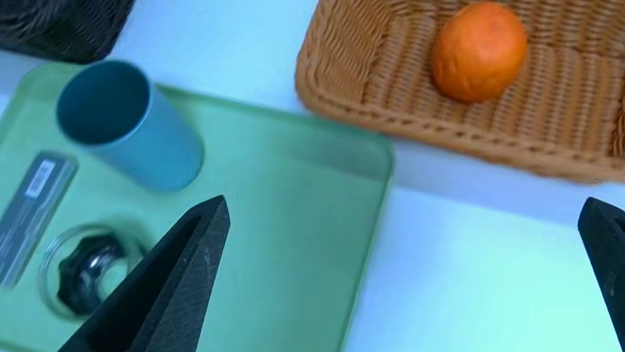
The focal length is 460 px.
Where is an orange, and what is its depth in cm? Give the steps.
Position in the image: (478, 50)
Opposite edges: (431, 52), (526, 52)
Size in pixels = 526 − 431 = 95 px
Actual size ≈ 7.3 cm
Distance from the camera = focal length × actual size / size in pixels = 460 × 7.3 / 95 = 35.3 cm
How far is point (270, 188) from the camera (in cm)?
40.9
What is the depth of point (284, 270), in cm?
38.7
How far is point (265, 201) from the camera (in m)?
0.406
